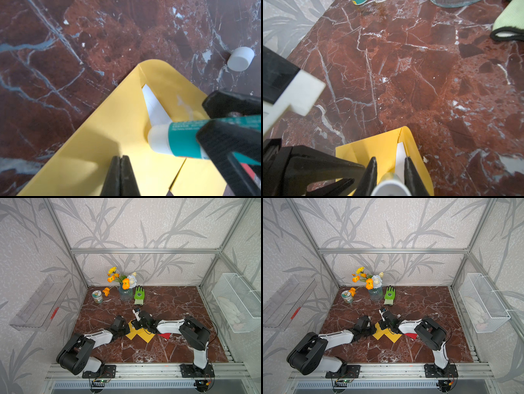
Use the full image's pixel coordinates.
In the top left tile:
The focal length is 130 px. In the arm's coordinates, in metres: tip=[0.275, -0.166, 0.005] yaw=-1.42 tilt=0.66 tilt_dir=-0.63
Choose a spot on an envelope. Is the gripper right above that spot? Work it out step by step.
Envelope: pixel (106, 134)
Where the gripper would land: (117, 159)
Error right in the image ≈ -0.010 m
Error up in the image ≈ 0.021 m
Image right, in the arm's axes = (cos(yaw), sin(yaw)) = (cos(-1.42), sin(-1.42)) = (0.150, -0.989)
Image up, in the arm's axes = (-sin(yaw), cos(yaw)) = (0.989, 0.150)
Move = error right · image right + error up · image up = -0.010 · (0.150, -0.989) + 0.021 · (0.989, 0.150) = (0.019, 0.013) m
New position = tip + move = (0.275, -0.166) + (0.019, 0.013) = (0.294, -0.153) m
Distance to move = √(0.019² + 0.013²) = 0.023 m
Lined up (within 0.02 m)? 0.023 ≥ 0.02, so no
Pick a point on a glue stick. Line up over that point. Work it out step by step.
Glue stick: pixel (176, 140)
Where the gripper would land: (117, 159)
Error right in the image ≈ 0.030 m
Error up in the image ≈ 0.019 m
Image right, in the arm's axes = (cos(yaw), sin(yaw)) = (cos(-1.42), sin(-1.42)) = (0.150, -0.989)
Image up, in the arm's axes = (-sin(yaw), cos(yaw)) = (0.989, 0.150)
Move = error right · image right + error up · image up = 0.030 · (0.150, -0.989) + 0.019 · (0.989, 0.150) = (0.023, -0.027) m
New position = tip + move = (0.275, -0.166) + (0.023, -0.027) = (0.298, -0.193) m
Distance to move = √(0.023² + (-0.027)²) = 0.035 m
Lined up to begin with (within 0.02 m)? 0.035 ≥ 0.02, so no
